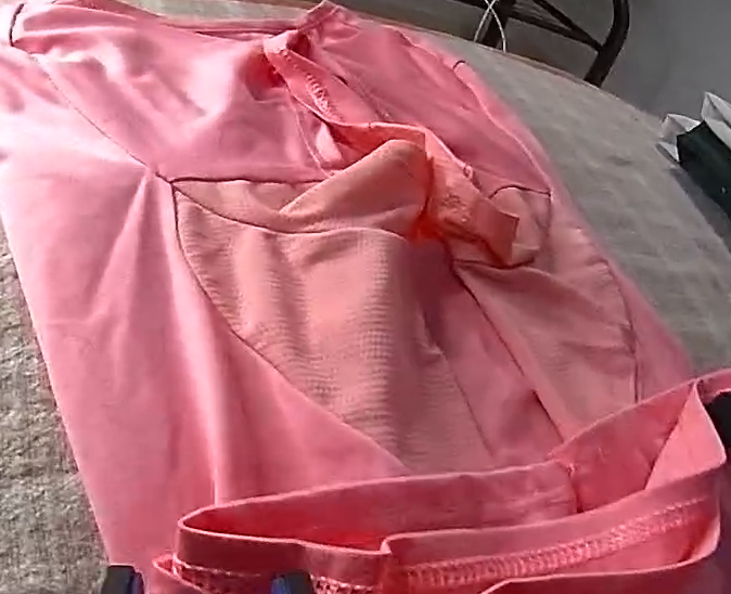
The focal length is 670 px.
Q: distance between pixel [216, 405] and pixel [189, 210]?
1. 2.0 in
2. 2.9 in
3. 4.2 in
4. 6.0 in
2. 2.9 in

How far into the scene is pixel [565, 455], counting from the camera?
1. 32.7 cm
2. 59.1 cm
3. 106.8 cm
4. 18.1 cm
4. 18.1 cm

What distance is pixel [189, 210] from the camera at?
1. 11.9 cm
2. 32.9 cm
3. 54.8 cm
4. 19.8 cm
4. 19.8 cm

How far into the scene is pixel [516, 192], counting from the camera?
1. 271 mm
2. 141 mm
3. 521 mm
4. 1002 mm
1. 271 mm

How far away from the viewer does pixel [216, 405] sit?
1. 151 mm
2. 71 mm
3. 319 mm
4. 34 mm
1. 151 mm

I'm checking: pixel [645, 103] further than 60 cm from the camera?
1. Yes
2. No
1. Yes

